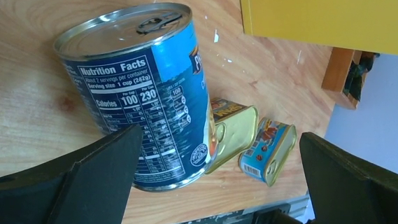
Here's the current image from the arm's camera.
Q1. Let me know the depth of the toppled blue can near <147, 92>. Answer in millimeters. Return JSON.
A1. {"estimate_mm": 151}

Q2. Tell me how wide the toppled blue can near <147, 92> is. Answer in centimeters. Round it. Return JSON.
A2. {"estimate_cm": 7}

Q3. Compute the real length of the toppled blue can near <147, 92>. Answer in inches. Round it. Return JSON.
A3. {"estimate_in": 5}

